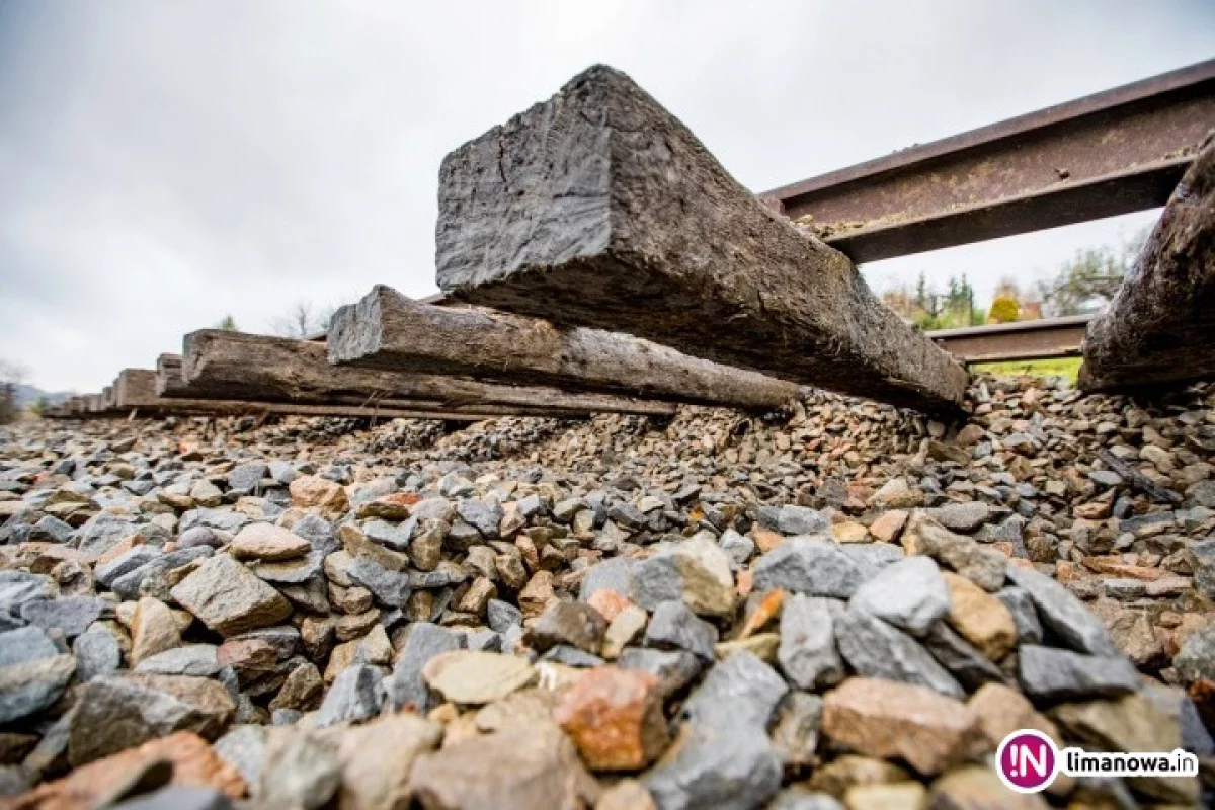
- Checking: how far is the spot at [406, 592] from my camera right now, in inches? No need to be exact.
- Depth: 43 in.
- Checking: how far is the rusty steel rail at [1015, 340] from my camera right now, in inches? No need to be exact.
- Depth: 84 in.
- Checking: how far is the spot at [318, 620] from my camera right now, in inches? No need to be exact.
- Depth: 40 in.
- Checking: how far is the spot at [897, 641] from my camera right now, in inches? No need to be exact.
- Depth: 24 in.
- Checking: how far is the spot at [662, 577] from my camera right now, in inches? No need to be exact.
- Depth: 30 in.
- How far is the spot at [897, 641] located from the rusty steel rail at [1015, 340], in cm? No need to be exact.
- Best guess: 194 cm.
